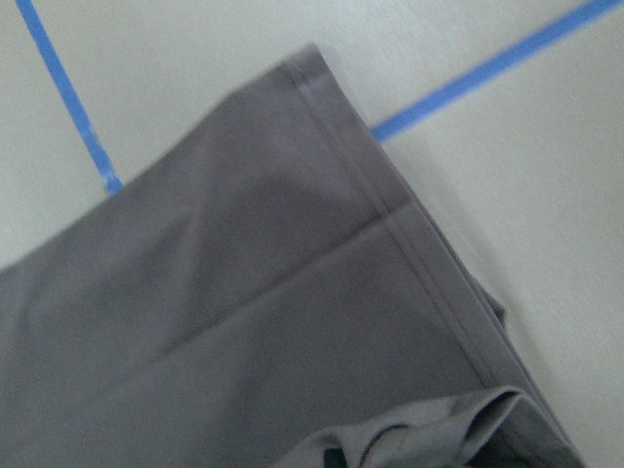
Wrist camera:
Q: How much distance separates the camera from the surface at (x=214, y=184)? Roughly is fine.
A: Approx. 0.26 m.
Q: What distance separates the surface at (x=156, y=143) from the camera? Roughly is fine.
A: Approx. 0.27 m.
Q: What's the z-distance of the surface at (x=361, y=165) from the camera? Roughly is fine.
A: Approx. 0.24 m.
Q: Determine whether the surface at (x=178, y=376) is located at a distance greater than 0.6 m from the camera. Yes or no?
A: No.
Q: the depth at the surface at (x=190, y=419)? Roughly is fine.
A: Approx. 0.26 m.
Q: Depth reading at the surface at (x=31, y=281)? Roughly is fine.
A: Approx. 0.28 m.
Q: What's the distance to the surface at (x=448, y=337) from the camera position? Roughly is fine.
A: Approx. 0.23 m.
